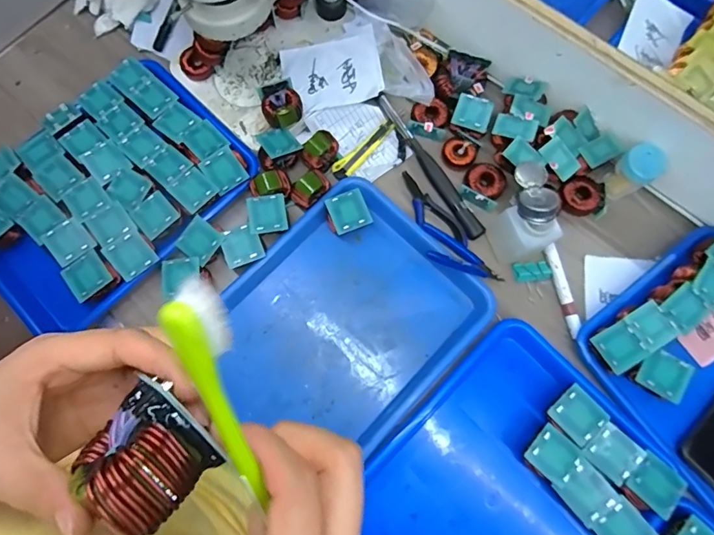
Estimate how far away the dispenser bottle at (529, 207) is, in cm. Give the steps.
Edges: (544, 165), (501, 263)
Actual size parallel to the image plane ≈ 12.4 cm
Size in the image = √((544 − 501)² + (263 − 165)²) = 107 px
Focal length ≈ 450 px
Depth = focal length × actual size / size in the image = 450 × 12.4 / 107 = 52.1 cm
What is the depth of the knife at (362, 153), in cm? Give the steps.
Edges: (333, 176), (393, 126)
Actual size parallel to the image plane ≈ 10.5 cm
Size in the image = √((393 − 333)² + (176 − 126)²) = 78 px
Depth = focal length × actual size / size in the image = 450 × 10.5 / 78 = 60.6 cm
